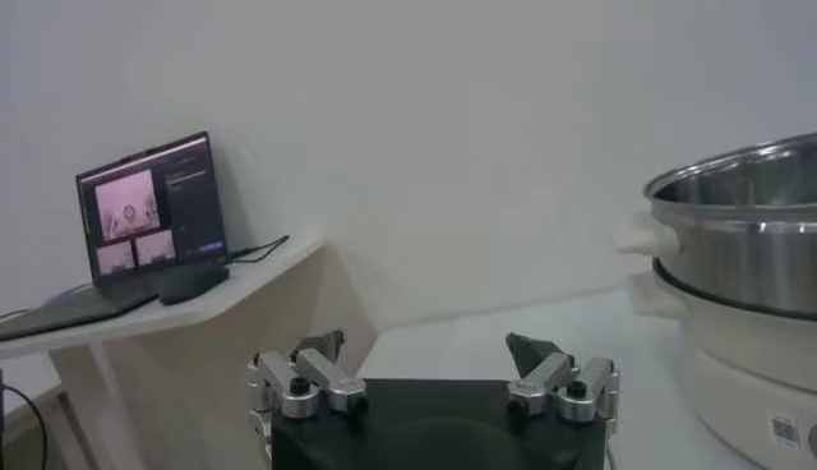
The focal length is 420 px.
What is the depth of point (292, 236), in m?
0.83
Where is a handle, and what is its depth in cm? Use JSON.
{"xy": [645, 236], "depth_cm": 33.8}
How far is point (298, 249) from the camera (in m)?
0.72
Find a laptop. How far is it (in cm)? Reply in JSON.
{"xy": [148, 196], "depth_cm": 87.1}
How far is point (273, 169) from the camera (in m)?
0.82
